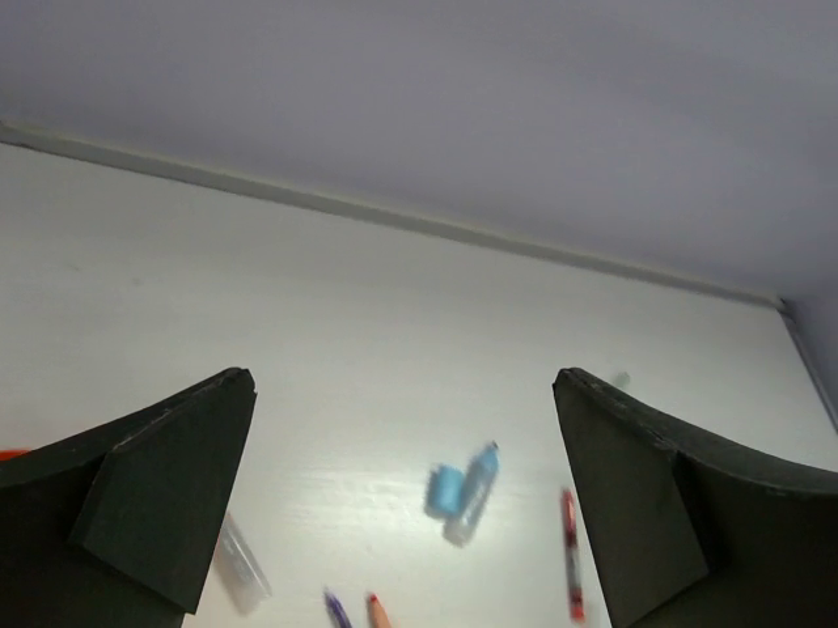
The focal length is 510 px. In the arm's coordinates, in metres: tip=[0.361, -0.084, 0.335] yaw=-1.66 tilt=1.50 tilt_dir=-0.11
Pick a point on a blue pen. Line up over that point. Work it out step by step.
Blue pen: pixel (335, 609)
Going straight down, the gripper lands at: (274, 564)
Error right in the picture ≈ 0.051 m
Error up in the picture ≈ -0.029 m
Picture right, in the arm's axes = (cos(yaw), sin(yaw)) = (cos(-1.66), sin(-1.66)) = (-0.089, -0.996)
Picture up, in the arm's axes = (-sin(yaw), cos(yaw)) = (0.996, -0.089)
Move = error right × picture right + error up × picture up = 0.051 × (-0.089, -0.996) + (-0.029) × (0.996, -0.089) = (-0.033, -0.048) m
Goal = tip + move = (0.361, -0.084) + (-0.033, -0.048) = (0.328, -0.132) m
Length of the move = √((-0.033)² + (-0.048)²) = 0.058 m
Lined up already (within 0.02 m)? 0.058 ≥ 0.02, so no
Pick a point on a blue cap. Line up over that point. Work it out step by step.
Blue cap: pixel (447, 480)
Going straight down, the gripper lands at: (274, 564)
Error right in the picture ≈ 0.141 m
Error up in the picture ≈ 0.077 m
Picture right, in the arm's axes = (cos(yaw), sin(yaw)) = (cos(-1.66), sin(-1.66)) = (-0.089, -0.996)
Picture up, in the arm's axes = (-sin(yaw), cos(yaw)) = (0.996, -0.089)
Move = error right × picture right + error up × picture up = 0.141 × (-0.089, -0.996) + 0.077 × (0.996, -0.089) = (0.064, -0.147) m
Goal = tip + move = (0.361, -0.084) + (0.064, -0.147) = (0.425, -0.231) m
Length of the move = √(0.064² + (-0.147)²) = 0.160 m
Lined up already (within 0.02 m)? 0.160 ≥ 0.02, so no
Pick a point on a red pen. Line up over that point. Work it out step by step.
Red pen: pixel (568, 509)
Going straight down, the gripper lands at: (274, 564)
Error right in the picture ≈ 0.277 m
Error up in the picture ≈ 0.065 m
Picture right, in the arm's axes = (cos(yaw), sin(yaw)) = (cos(-1.66), sin(-1.66)) = (-0.089, -0.996)
Picture up, in the arm's axes = (-sin(yaw), cos(yaw)) = (0.996, -0.089)
Move = error right × picture right + error up × picture up = 0.277 × (-0.089, -0.996) + 0.065 × (0.996, -0.089) = (0.040, -0.282) m
Goal = tip + move = (0.361, -0.084) + (0.040, -0.282) = (0.401, -0.366) m
Length of the move = √(0.040² + (-0.282)²) = 0.285 m
Lined up already (within 0.02 m)? 0.285 ≥ 0.02, so no
